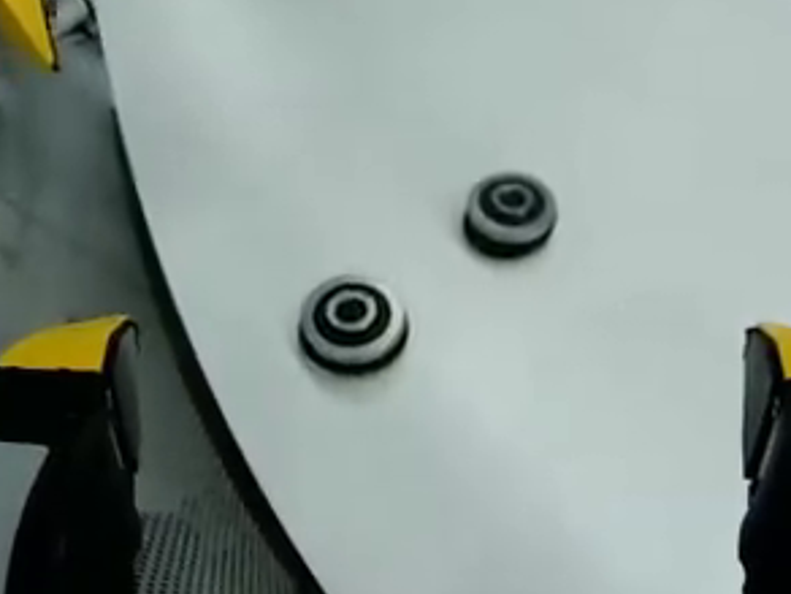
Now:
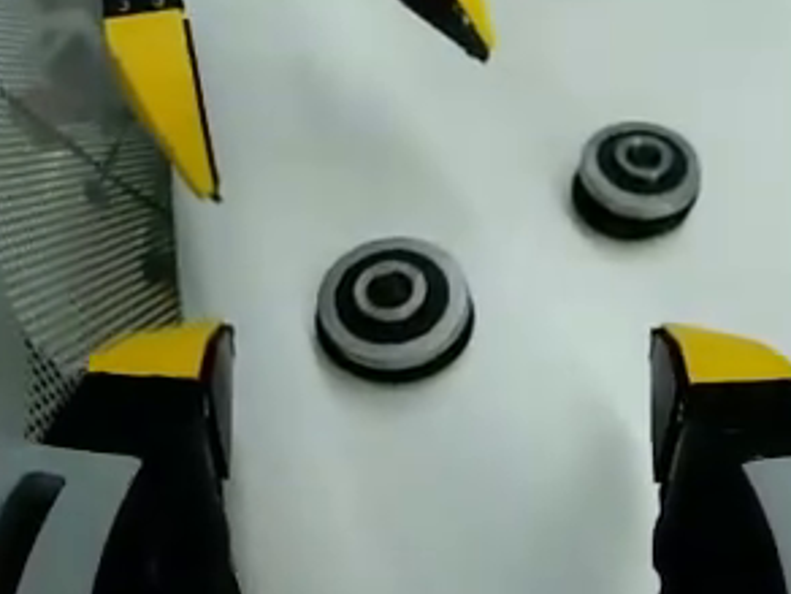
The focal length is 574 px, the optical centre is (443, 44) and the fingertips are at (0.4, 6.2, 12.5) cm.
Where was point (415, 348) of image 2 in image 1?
[372, 348]
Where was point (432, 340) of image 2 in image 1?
[383, 341]
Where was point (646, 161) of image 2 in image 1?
[514, 202]
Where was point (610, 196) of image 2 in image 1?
[490, 229]
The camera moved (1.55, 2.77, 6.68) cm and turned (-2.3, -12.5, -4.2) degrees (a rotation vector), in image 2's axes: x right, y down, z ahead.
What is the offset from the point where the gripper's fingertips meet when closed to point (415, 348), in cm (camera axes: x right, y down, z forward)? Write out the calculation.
In image 1: (372, 348)
Lens distortion: too large to triangulate
Depth: about 13.0 cm
Right of the camera: about -0.7 cm
Down from the camera: about 7.7 cm
From the fingertips = (right, down, depth) - fingertips = (-0.7, 7.7, 13.0) - (0.4, 6.2, 12.5) = (-1.1, 1.5, 0.5) cm
Between the fingers? maybe
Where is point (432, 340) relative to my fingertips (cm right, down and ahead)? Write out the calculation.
In image 1: (383, 341)
Lens distortion: too large to triangulate
Depth: about 13.2 cm
Right of the camera: about -0.3 cm
Down from the camera: about 7.5 cm
From the fingertips = (right, down, depth) - fingertips = (-0.3, 7.5, 13.2) - (0.4, 6.2, 12.5) = (-0.7, 1.3, 0.7) cm
Between the fingers? maybe
